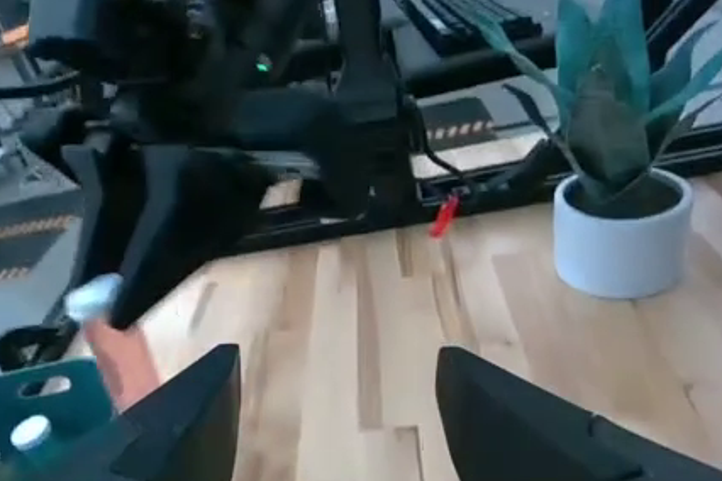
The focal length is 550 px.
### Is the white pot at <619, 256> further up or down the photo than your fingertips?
Up

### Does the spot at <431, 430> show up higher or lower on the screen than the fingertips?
Lower

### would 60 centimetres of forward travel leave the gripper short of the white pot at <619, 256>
No

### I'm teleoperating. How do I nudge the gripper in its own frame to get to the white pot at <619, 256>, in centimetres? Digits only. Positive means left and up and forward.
(-24.2, -7.7, 30.4)

